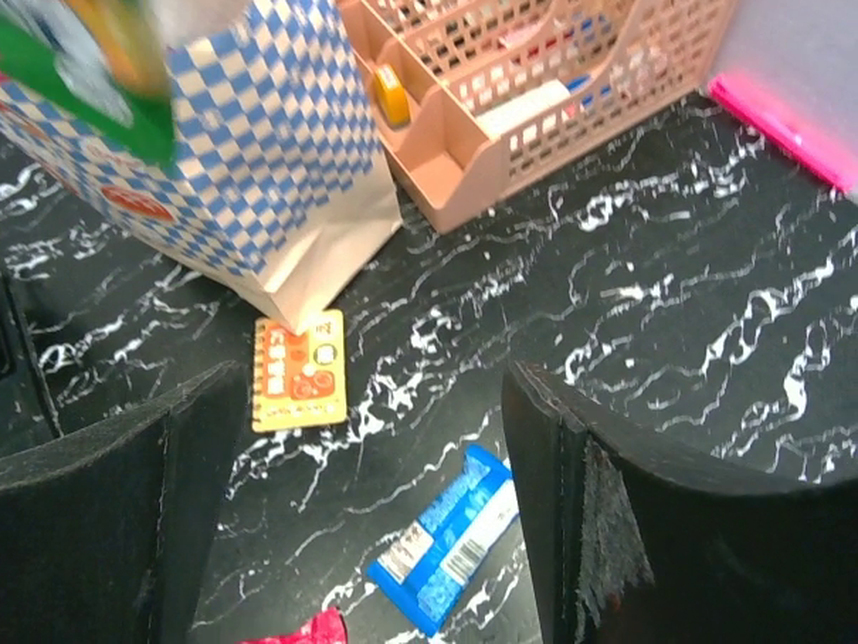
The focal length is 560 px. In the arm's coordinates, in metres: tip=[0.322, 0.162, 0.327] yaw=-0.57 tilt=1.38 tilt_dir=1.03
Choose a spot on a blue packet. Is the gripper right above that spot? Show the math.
Blue packet: pixel (424, 572)
Where the gripper would land: (448, 521)
Gap right in the picture ≈ -0.019 m
Gap up in the picture ≈ -0.032 m
Picture right, in the arm's axes = (cos(yaw), sin(yaw)) = (cos(-0.57), sin(-0.57)) = (0.842, -0.540)
Picture up, in the arm's axes = (-sin(yaw), cos(yaw)) = (0.540, 0.842)
Move = gap right * picture right + gap up * picture up = -0.019 * (0.842, -0.540) + (-0.032) * (0.540, 0.842) = (-0.033, -0.017) m
Goal = tip + move = (0.322, 0.162) + (-0.033, -0.017) = (0.289, 0.145) m
Distance to move = sqrt((-0.033)^2 + (-0.017)^2) = 0.037 m
Lined up (within 0.02 m)? 0.037 >= 0.02, so no
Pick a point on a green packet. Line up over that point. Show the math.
Green packet: pixel (65, 27)
Where the gripper would land: (448, 521)
Gap right in the picture ≈ -0.143 m
Gap up in the picture ≈ 0.173 m
Picture right, in the arm's axes = (cos(yaw), sin(yaw)) = (cos(-0.57), sin(-0.57)) = (0.842, -0.540)
Picture up, in the arm's axes = (-sin(yaw), cos(yaw)) = (0.540, 0.842)
Move = gap right * picture right + gap up * picture up = -0.143 * (0.842, -0.540) + 0.173 * (0.540, 0.842) = (-0.027, 0.223) m
Goal = tip + move = (0.322, 0.162) + (-0.027, 0.223) = (0.295, 0.385) m
Distance to move = sqrt((-0.027)^2 + 0.223^2) = 0.225 m
Lined up before moving (within 0.02 m)? 0.225 >= 0.02, so no
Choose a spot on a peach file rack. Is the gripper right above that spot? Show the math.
Peach file rack: pixel (620, 37)
Where the gripper would land: (448, 521)
Gap right in the picture ≈ 0.163 m
Gap up in the picture ≈ 0.346 m
Picture right, in the arm's axes = (cos(yaw), sin(yaw)) = (cos(-0.57), sin(-0.57)) = (0.842, -0.540)
Picture up, in the arm's axes = (-sin(yaw), cos(yaw)) = (0.540, 0.842)
Move = gap right * picture right + gap up * picture up = 0.163 * (0.842, -0.540) + 0.346 * (0.540, 0.842) = (0.324, 0.203) m
Goal = tip + move = (0.322, 0.162) + (0.324, 0.203) = (0.646, 0.365) m
Distance to move = sqrt(0.324^2 + 0.203^2) = 0.382 m
Lined up (within 0.02 m)? 0.382 >= 0.02, so no
